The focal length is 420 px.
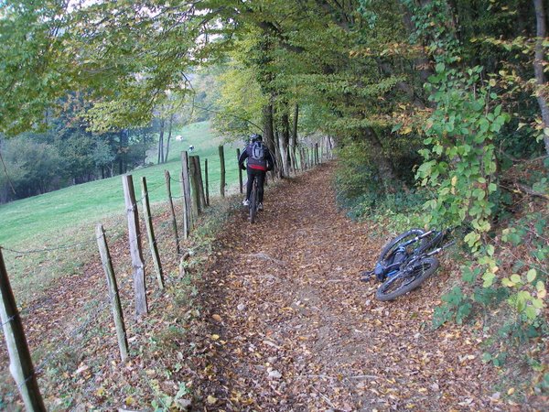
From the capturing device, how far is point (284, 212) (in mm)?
11836

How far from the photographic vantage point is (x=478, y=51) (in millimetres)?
8227

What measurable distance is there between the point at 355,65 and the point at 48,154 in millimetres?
40776

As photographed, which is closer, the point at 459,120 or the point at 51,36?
the point at 459,120

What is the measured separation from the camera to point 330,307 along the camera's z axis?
602 centimetres

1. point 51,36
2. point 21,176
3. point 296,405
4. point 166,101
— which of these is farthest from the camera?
point 21,176

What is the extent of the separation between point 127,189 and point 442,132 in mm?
3816

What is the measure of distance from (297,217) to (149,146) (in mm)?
53051

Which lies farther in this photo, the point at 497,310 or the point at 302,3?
the point at 302,3

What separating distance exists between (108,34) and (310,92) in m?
4.68

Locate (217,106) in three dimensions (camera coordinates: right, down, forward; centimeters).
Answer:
(-319, -553, 2352)

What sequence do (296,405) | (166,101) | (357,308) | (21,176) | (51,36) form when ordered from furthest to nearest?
(21,176) > (166,101) > (51,36) > (357,308) > (296,405)

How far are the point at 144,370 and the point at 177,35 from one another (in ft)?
23.8

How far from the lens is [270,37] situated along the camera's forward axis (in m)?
11.1

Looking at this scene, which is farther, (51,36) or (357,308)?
(51,36)

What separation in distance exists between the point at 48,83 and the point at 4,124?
1.05 m

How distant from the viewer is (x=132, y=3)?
8438mm

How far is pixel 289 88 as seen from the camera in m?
11.7

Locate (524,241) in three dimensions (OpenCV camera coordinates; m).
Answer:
(2.79, 0.39, 4.70)

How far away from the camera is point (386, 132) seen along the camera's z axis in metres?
10.7

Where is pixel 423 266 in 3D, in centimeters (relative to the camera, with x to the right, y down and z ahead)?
(211, 86, 600)

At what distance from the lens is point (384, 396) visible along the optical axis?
403 centimetres

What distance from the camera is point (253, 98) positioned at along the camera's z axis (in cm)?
1680
